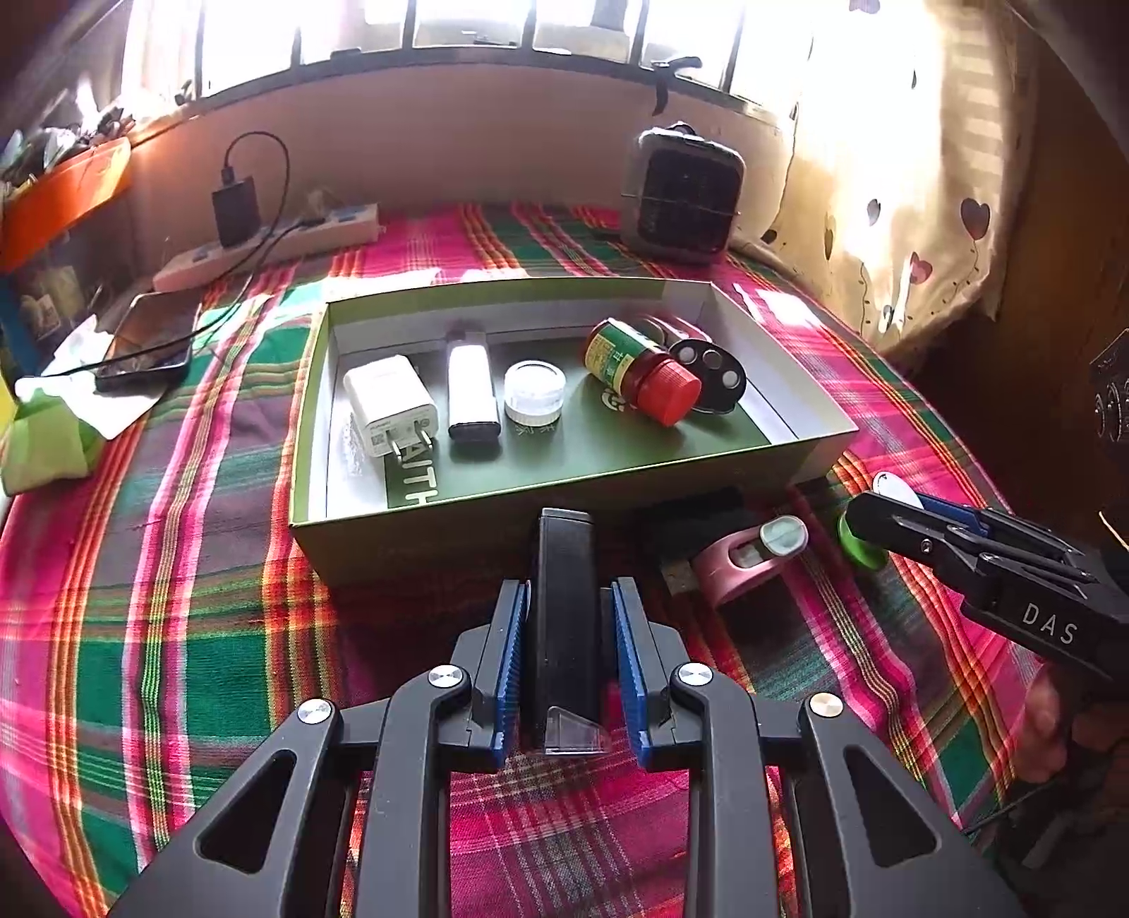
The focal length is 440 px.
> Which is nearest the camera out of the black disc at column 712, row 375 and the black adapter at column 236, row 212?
black disc
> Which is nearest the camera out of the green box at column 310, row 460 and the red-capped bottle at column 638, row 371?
green box
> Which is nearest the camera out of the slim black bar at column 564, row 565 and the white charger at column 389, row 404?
slim black bar
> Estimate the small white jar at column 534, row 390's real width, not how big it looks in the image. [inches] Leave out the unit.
1.1
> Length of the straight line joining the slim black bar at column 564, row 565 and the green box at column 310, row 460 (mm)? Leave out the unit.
101
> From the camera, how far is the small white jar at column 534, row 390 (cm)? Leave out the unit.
18.8
